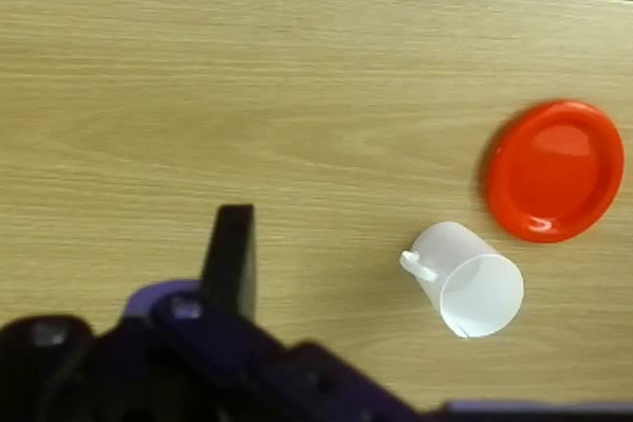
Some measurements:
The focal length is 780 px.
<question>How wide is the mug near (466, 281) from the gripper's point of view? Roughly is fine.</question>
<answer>Around 7 centimeters across.</answer>
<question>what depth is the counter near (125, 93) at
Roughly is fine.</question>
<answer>Close to 61 centimeters.</answer>
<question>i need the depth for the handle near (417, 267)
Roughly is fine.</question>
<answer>It's about 64 centimeters away.</answer>
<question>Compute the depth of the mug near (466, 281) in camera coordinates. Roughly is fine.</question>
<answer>I'd say 63 centimeters.</answer>
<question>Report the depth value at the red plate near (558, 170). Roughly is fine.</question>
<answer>I'd say 70 centimeters.</answer>
